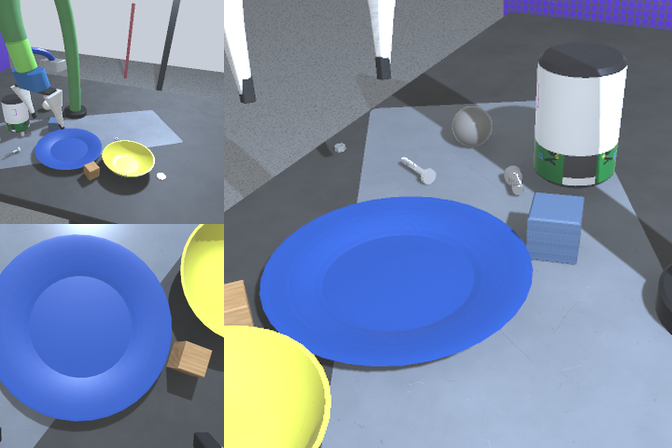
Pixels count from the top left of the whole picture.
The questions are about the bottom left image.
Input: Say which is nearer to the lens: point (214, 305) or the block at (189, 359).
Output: It's the block at (189, 359).
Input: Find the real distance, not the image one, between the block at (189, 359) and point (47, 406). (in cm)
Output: My estimate is 15.1 centimeters.
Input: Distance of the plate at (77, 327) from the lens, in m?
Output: 0.245 meters.
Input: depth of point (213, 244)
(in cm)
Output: 27.5 centimeters.
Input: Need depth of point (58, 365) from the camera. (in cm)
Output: Its depth is about 23.8 centimeters.
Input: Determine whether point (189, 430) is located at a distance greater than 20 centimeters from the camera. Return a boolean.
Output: True
